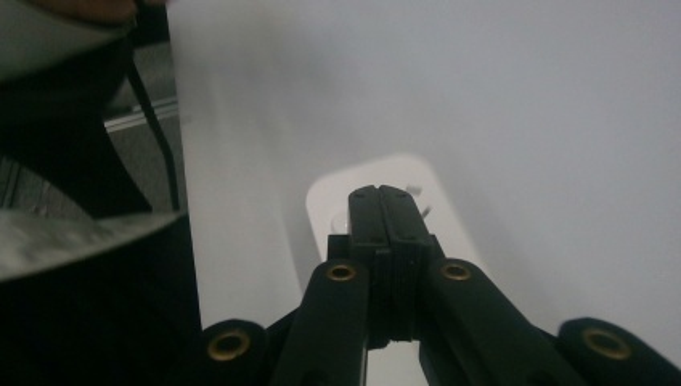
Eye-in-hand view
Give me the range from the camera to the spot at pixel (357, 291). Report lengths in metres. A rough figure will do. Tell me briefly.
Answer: The distance between the lens and the spot at pixel (357, 291) is 0.06m.
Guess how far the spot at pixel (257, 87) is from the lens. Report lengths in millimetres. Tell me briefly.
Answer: From the lens, the spot at pixel (257, 87) is about 261mm away.
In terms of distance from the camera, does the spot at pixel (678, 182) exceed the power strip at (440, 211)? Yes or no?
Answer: Yes
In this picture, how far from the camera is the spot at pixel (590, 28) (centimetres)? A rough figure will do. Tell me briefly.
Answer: The distance between the lens and the spot at pixel (590, 28) is 28cm.
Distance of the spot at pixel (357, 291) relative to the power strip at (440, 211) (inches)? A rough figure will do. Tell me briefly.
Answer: The 3D distance between the power strip at (440, 211) and the spot at pixel (357, 291) comes to 4in.
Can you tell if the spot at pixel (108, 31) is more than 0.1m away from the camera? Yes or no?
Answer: Yes
